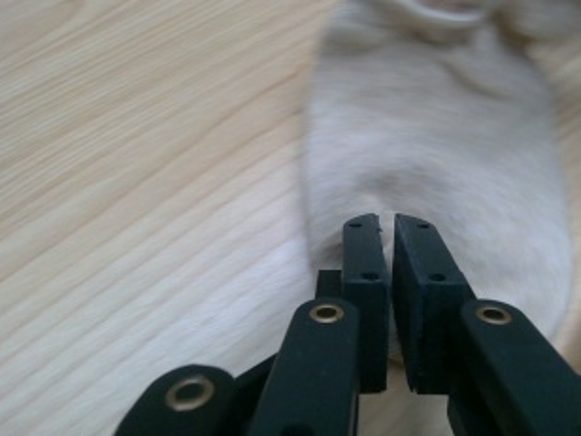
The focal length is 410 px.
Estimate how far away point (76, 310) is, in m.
0.112
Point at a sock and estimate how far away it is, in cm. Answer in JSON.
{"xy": [432, 148], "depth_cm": 11.9}
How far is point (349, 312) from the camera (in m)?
0.069
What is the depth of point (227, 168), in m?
0.134
